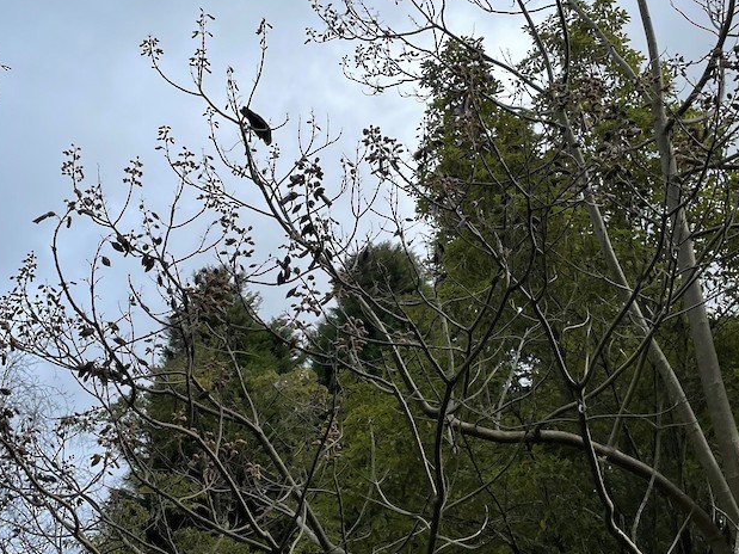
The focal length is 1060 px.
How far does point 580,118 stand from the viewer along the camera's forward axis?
5.58 m

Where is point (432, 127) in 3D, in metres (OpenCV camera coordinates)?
(0.36, -0.85, 5.96)

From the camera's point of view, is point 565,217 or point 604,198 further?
point 565,217

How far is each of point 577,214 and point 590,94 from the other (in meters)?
3.77

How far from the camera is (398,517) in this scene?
9.19m

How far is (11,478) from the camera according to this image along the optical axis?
4.39 metres

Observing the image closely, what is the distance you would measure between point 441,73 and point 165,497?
3.16m

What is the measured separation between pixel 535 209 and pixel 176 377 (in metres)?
2.14

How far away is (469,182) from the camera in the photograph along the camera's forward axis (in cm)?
556

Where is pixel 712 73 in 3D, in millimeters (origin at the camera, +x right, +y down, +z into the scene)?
(2106, -1251, 6455)

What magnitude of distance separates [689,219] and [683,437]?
1918 millimetres

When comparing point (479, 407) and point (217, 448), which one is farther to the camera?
point (479, 407)

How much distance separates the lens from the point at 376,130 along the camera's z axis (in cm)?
520

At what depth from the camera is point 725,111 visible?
6.13 meters

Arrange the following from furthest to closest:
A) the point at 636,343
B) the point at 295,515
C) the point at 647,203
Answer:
the point at 636,343
the point at 647,203
the point at 295,515

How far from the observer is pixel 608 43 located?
8084mm

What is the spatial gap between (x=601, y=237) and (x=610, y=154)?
2294mm

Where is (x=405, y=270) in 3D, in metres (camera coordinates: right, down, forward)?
(0.31, -0.06, 9.03)

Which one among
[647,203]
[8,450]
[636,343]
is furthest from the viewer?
[636,343]

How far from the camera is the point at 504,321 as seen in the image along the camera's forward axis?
8683mm

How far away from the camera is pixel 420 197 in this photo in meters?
5.52

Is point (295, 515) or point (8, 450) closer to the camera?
point (8, 450)

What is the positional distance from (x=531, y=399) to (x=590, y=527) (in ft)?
6.28
